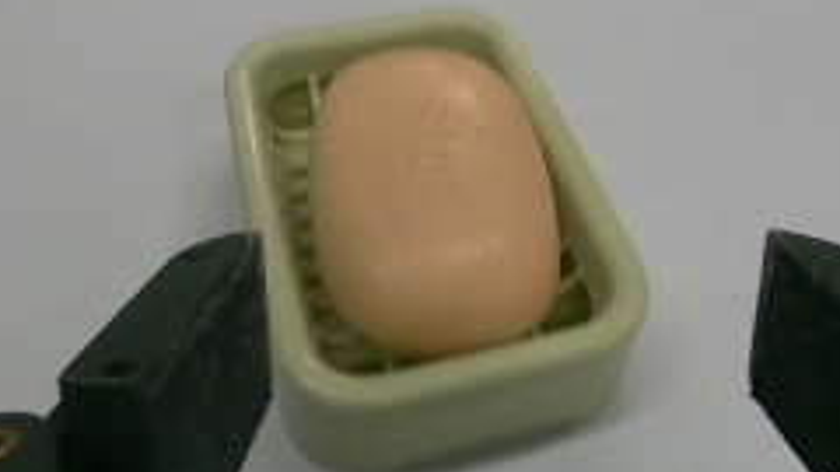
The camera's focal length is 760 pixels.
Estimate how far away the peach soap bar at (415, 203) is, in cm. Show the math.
Physical span ≈ 5.6 cm
Opposite edges: (311, 215), (551, 188)
Span in the image = √((551 − 311)² + (215 − 188)²) = 242 px
Depth = focal length × physical span / span in the image = 760 × 5.6 / 242 = 17.6 cm
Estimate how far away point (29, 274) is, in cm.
20.3
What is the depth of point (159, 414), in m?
0.066
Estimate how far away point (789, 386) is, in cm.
8.8
